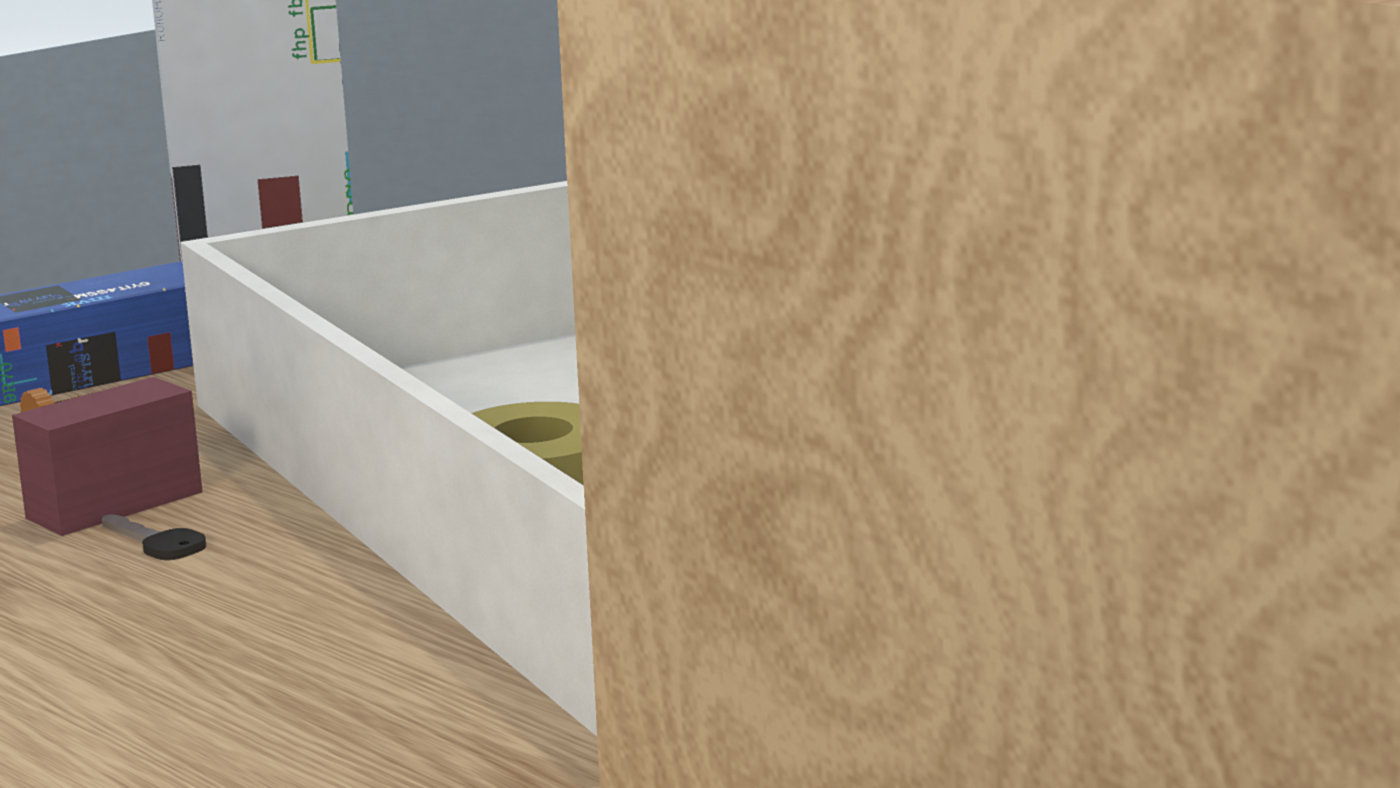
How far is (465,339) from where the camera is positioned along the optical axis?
1.12m

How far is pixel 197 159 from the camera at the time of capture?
1176mm

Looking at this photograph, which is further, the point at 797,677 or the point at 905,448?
the point at 797,677

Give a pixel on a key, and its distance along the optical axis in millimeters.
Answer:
(159, 540), 906 millimeters

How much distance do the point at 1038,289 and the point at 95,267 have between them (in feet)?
11.85

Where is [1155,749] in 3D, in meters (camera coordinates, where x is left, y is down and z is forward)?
(-0.091, 0.071, 0.482)

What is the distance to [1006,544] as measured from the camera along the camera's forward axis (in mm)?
503

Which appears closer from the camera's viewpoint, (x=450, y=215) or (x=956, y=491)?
(x=956, y=491)

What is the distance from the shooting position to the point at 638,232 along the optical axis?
57.9 cm

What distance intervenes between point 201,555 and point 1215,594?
0.52 metres

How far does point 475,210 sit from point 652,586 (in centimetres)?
52.0

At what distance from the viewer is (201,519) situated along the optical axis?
936 mm

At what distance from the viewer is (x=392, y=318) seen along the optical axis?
1097 millimetres

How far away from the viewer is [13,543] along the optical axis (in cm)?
91.9

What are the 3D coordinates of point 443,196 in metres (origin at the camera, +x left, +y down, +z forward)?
(0.459, -0.353, 4.317)

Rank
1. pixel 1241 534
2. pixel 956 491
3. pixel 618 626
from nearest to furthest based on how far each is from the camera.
pixel 1241 534 < pixel 956 491 < pixel 618 626

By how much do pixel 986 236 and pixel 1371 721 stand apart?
0.12m

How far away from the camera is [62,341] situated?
108.9 centimetres
